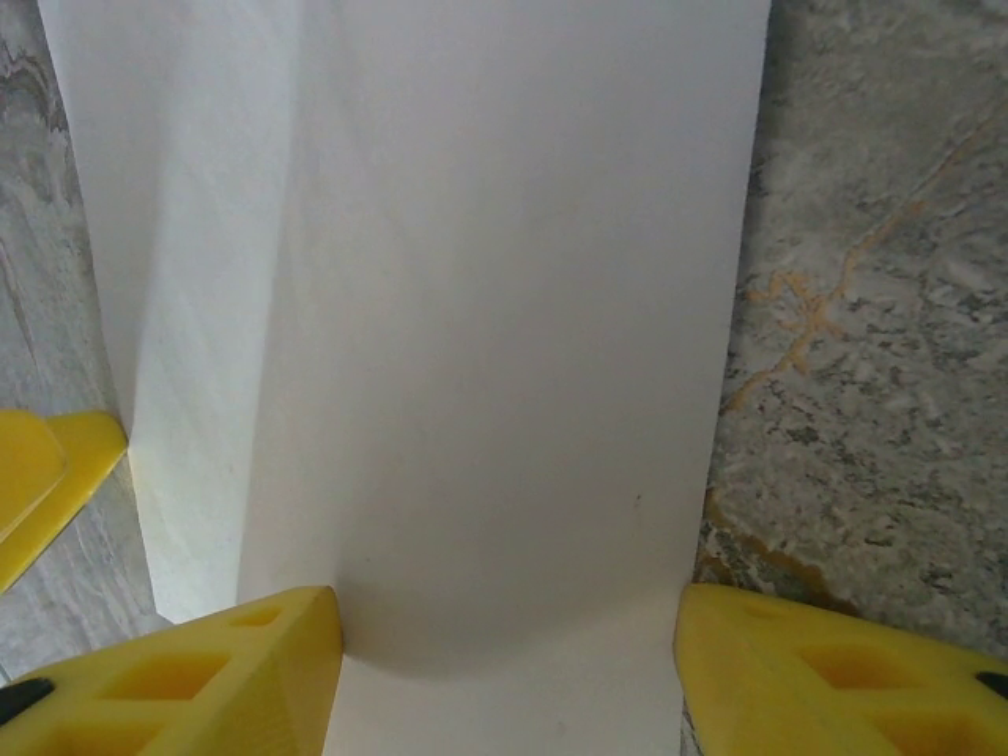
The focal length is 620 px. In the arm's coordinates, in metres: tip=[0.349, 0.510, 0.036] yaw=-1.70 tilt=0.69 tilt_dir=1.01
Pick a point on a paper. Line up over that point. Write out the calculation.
Paper: at (415, 243)
Spot straight below the gripper: (562, 574)
Offset right in the picture: about -0.029 m
Offset up in the picture: about 0.057 m
Picture right, in the arm's axes = (cos(yaw), sin(yaw)) = (cos(-1.70), sin(-1.70)) = (-0.129, -0.992)
Picture up, in the arm's axes = (-sin(yaw), cos(yaw)) = (0.992, -0.129)
Move = offset right * picture right + offset up * picture up = -0.029 * (-0.129, -0.992) + 0.057 * (0.992, -0.129) = (0.060, 0.021) m
New position = tip + move = (0.349, 0.510) + (0.060, 0.021) = (0.409, 0.531) m
Length of the move = sqrt(0.060^2 + 0.021^2) = 0.064 m
Lined up to begin with (within 0.02 m)? 0.064 >= 0.02, so no
